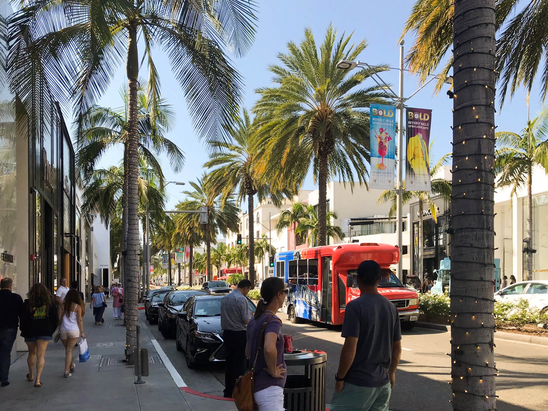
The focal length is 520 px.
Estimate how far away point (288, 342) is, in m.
4.469
